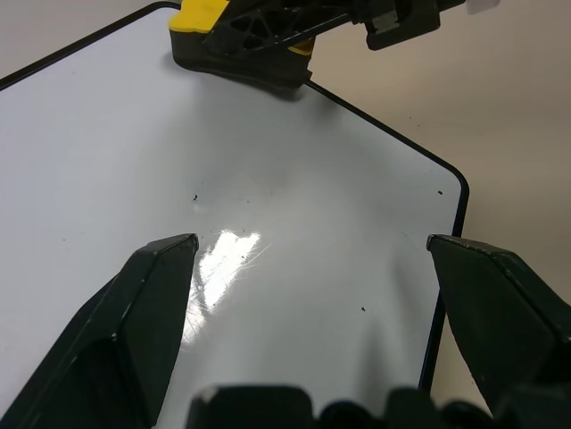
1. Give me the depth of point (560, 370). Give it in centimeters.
around 6.0 centimeters
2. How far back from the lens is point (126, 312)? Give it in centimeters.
around 6.2 centimeters
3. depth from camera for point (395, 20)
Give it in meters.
around 0.124 meters
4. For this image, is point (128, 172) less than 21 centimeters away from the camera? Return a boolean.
true
